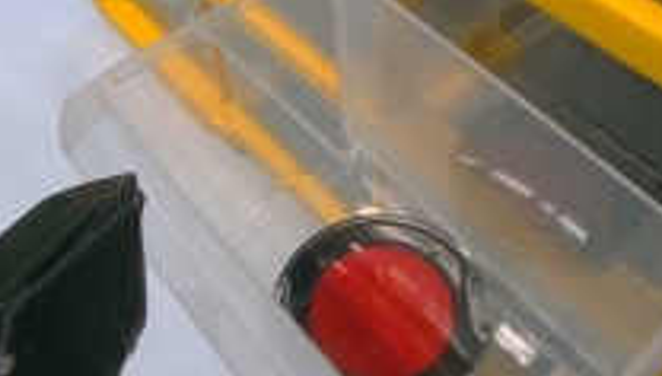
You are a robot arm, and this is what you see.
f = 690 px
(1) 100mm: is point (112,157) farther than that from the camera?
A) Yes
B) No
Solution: A) Yes
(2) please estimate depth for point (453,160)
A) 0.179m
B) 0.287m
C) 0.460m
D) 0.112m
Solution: A) 0.179m
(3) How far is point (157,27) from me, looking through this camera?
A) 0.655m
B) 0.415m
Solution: B) 0.415m
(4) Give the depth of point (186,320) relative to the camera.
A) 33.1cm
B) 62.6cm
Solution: A) 33.1cm
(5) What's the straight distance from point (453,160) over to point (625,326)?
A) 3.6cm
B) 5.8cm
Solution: B) 5.8cm
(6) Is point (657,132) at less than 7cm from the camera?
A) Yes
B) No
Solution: B) No
